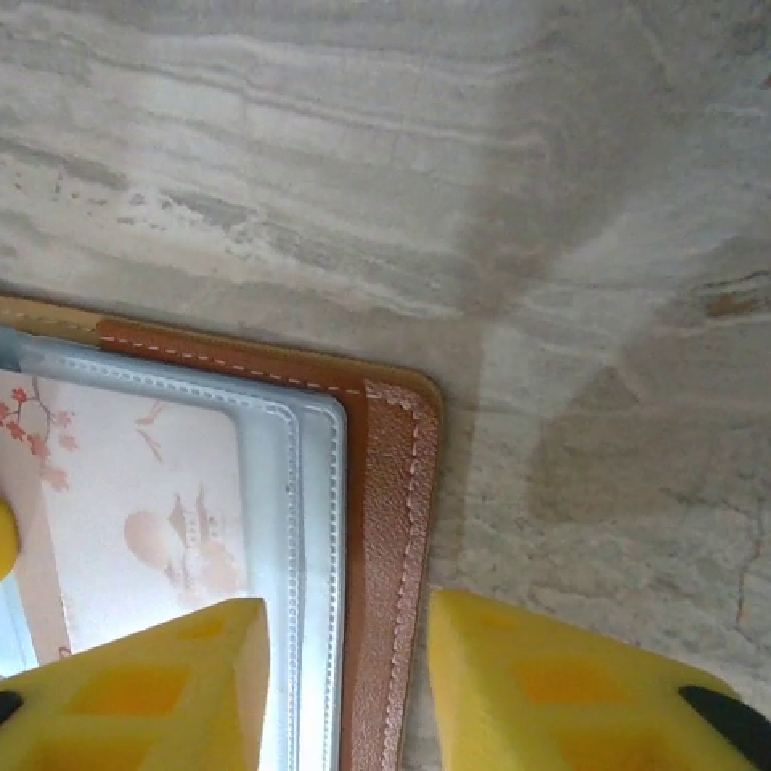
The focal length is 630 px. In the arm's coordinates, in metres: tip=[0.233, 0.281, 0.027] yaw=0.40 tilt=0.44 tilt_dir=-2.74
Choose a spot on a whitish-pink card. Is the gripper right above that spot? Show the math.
Whitish-pink card: pixel (121, 482)
Spot straight below the gripper: (376, 578)
Offset right in the image ≈ -0.046 m
Offset up in the image ≈ 0.010 m
Image right, in the arm's axes = (cos(yaw), sin(yaw)) = (cos(0.40), sin(0.40)) = (0.921, 0.389)
Image up, in the arm's axes = (-sin(yaw), cos(yaw)) = (-0.389, 0.921)
Move = offset right × image right + offset up × image up = -0.046 × (0.921, 0.389) + 0.010 × (-0.389, 0.921) = (-0.046, -0.009) m
New position = tip + move = (0.233, 0.281) + (-0.046, -0.009) = (0.187, 0.272) m
Distance to move = √((-0.046)² + (-0.009)²) = 0.047 m
Lined up (within 0.02 m)? 0.047 ≥ 0.02, so no
